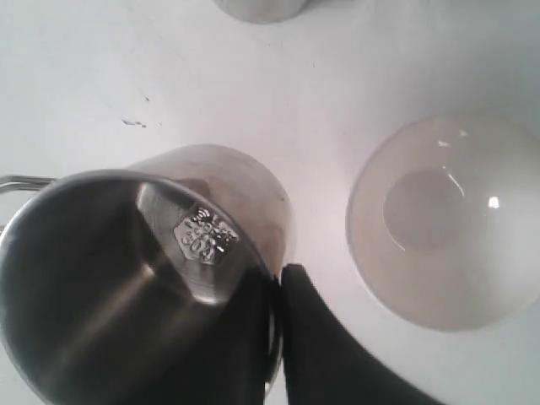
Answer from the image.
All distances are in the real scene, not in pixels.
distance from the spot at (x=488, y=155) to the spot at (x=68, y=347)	9.7 inches.
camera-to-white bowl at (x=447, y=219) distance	10.3 inches.
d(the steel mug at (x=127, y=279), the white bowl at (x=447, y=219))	7.6 inches.
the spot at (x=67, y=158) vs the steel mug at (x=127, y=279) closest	The steel mug at (x=127, y=279).
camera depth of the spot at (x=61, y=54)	10.2 inches.
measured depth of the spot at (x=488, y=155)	10.3 inches.
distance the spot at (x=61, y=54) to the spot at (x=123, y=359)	7.7 inches.
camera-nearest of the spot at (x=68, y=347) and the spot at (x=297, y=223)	The spot at (x=68, y=347).
